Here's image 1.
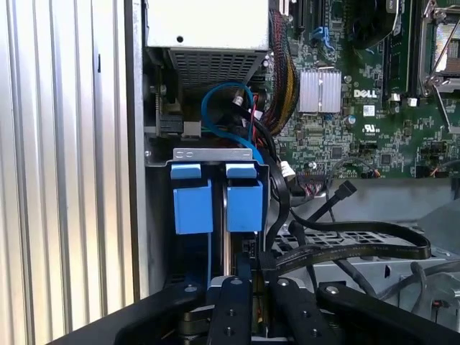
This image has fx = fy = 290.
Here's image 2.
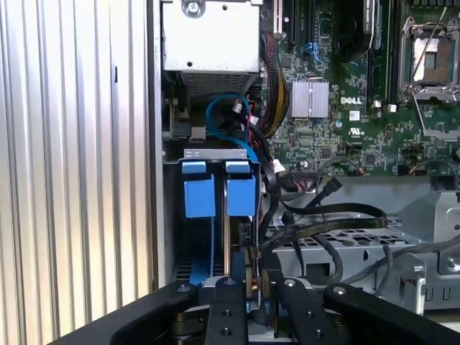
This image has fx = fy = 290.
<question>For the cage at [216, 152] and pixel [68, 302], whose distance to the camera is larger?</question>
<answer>pixel [68, 302]</answer>
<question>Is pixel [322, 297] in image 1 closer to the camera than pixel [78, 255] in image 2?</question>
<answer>Yes.</answer>
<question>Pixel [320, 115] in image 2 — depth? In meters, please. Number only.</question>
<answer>0.333</answer>
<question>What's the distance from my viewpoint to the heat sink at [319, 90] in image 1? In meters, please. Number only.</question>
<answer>0.291</answer>
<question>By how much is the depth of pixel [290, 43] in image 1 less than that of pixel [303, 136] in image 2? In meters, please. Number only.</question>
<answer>0.051</answer>
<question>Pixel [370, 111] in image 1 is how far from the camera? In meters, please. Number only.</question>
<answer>0.305</answer>
